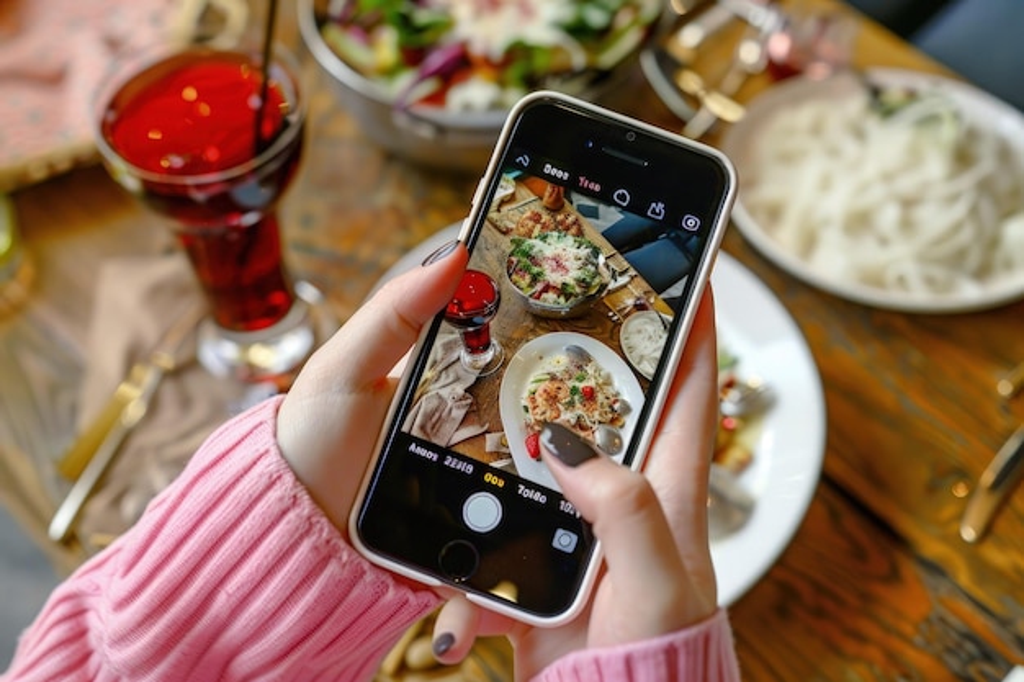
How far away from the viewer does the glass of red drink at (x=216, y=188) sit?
Roughly 60.7 cm.
